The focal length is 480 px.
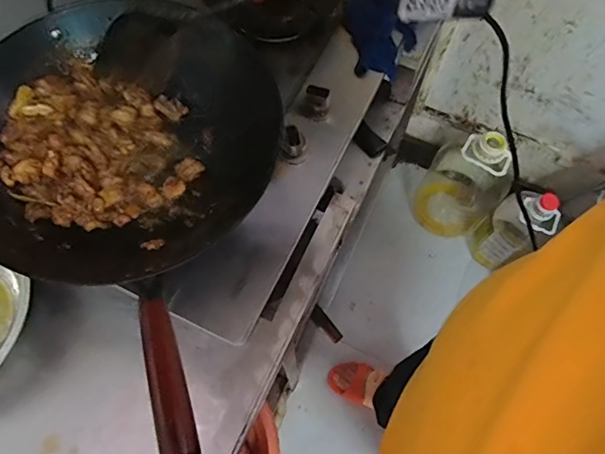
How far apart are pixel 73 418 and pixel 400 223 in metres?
1.101

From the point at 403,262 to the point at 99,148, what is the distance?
1043 millimetres

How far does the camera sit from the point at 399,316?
144.8 centimetres

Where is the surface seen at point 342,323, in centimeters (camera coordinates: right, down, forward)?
(11.6, 28.4, 141.1)

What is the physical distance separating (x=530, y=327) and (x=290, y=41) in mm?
727

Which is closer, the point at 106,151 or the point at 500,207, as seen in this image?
the point at 106,151

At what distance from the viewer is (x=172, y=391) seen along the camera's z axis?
44.1 cm

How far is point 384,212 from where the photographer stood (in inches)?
59.33

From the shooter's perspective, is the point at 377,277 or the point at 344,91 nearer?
the point at 344,91

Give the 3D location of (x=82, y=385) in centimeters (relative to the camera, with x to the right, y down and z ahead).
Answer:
(-30.0, 21.5, 65.6)

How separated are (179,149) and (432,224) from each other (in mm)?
1009

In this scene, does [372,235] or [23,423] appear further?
[372,235]

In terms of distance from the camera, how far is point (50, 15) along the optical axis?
66.6 centimetres

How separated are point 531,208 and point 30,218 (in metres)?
1.103

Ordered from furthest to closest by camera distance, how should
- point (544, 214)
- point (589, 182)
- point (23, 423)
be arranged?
point (589, 182)
point (544, 214)
point (23, 423)

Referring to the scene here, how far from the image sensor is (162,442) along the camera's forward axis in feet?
1.352

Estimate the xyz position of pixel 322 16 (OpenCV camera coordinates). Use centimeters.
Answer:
(3.6, -38.5, 87.8)

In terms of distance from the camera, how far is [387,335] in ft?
4.682

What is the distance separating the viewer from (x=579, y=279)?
0.241 metres

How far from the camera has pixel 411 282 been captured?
147.9 cm

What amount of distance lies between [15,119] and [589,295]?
0.692 meters

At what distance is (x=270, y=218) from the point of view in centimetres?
80.4

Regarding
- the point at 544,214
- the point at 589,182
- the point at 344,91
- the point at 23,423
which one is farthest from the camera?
the point at 589,182
